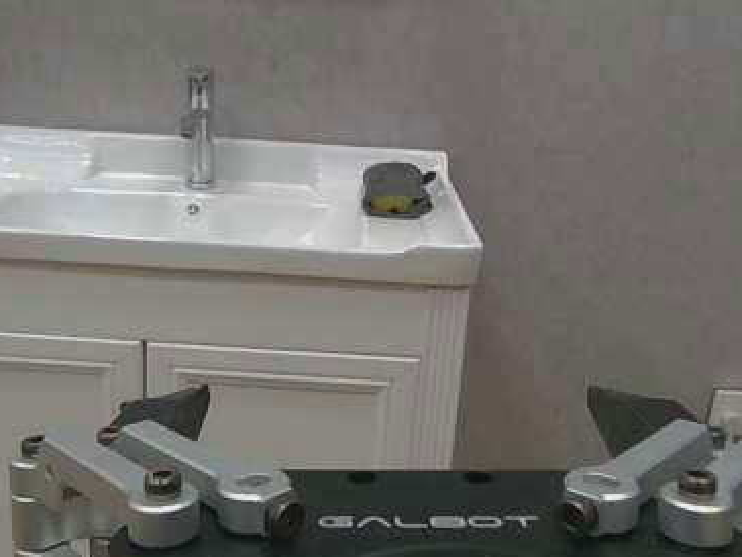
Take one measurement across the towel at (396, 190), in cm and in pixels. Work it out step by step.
Physical size ≈ 10.3 cm
Edges: (361, 187), (430, 193)
Size in pixels = √((430 − 361)² + (193 − 187)²) = 69 px
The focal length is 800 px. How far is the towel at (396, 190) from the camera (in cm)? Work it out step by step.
Depth = focal length × physical size / size in pixels = 800 × 10.3 / 69 = 119.4 cm
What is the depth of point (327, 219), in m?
1.221
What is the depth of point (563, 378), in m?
1.480
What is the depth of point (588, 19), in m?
1.322
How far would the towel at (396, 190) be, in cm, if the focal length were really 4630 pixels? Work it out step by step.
Depth = focal length × physical size / size in pixels = 4630 × 10.3 / 69 = 691.1 cm
